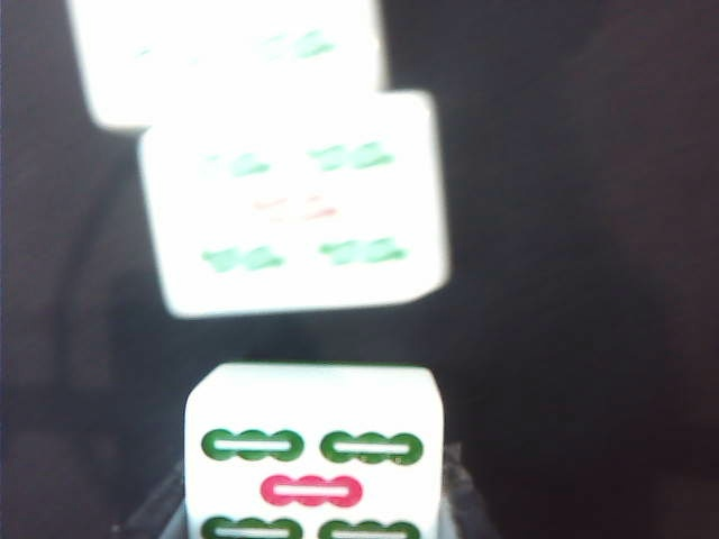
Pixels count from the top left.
Which is farther away in this picture, the spot at (x=73, y=375) or the mahjong tile at pixel (x=314, y=456)? Answer in a sentence.
Answer:
From the camera's viewpoint, the farther of the spot at (x=73, y=375) and the mahjong tile at pixel (x=314, y=456) is the spot at (x=73, y=375).
I need to know if the spot at (x=563, y=20) is closer than 4 centimeters to the camera. Answer yes or no.
Answer:
no
Find the distance between the spot at (x=243, y=361) and the camera. In centimetres, please. Answer in a sentence.
Answer:
From the lens, the spot at (x=243, y=361) is about 10.8 centimeters away.
Does the gap between the lens and the spot at (x=103, y=429) exceed 20 centimeters? Answer yes or no.
Answer:
no
Camera distance of the spot at (x=261, y=416)? In centimetres, please. Answer in a sentence.
Answer:
In this image, the depth of the spot at (x=261, y=416) is roughly 8.8 centimeters.
Has the spot at (x=351, y=491) got more than 16 centimeters of space between it and the camera? Answer yes or no.
Answer:
no
Estimate the true distance between the mahjong tile at pixel (x=314, y=456) and the spot at (x=261, y=416). In centimetres, please. Answer in a sentence.
Answer:
The mahjong tile at pixel (x=314, y=456) and the spot at (x=261, y=416) are 1.1 centimeters apart.
Kindly provide the distance between the spot at (x=243, y=361) and the spot at (x=390, y=381). In centimetres, please. Answer in a sentence.
Answer:
In the real scene, the spot at (x=243, y=361) and the spot at (x=390, y=381) are separated by 3.4 centimeters, point to point.
